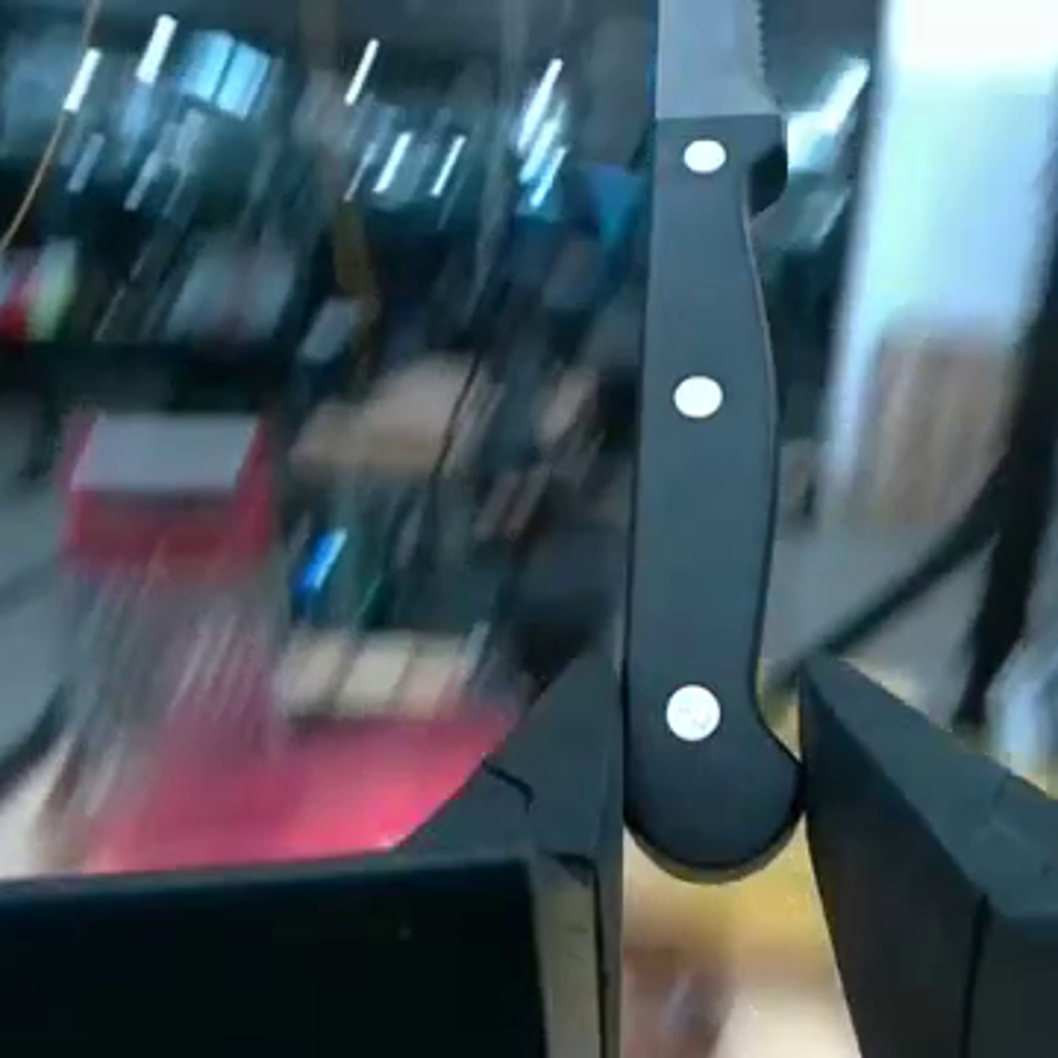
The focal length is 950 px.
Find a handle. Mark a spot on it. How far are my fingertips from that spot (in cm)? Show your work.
Where the fingertips would meet: pixel (741, 704), depth ≈ 11.0 cm
Handle: pixel (709, 762), depth ≈ 9.9 cm
Forward = object depth − fingertip depth = 9.9 − 11.0 = -1.1 cm
Right of the fingertips ≈ -0.4 cm
Down from the fingertips ≈ 0.4 cm
Total distance = √(forward² + right² + down²) = √((-1.1)² + (-0.4)² + 0.4²) = 1.2 cm
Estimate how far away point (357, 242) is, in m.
3.885
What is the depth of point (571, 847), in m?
0.064
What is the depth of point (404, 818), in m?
0.667
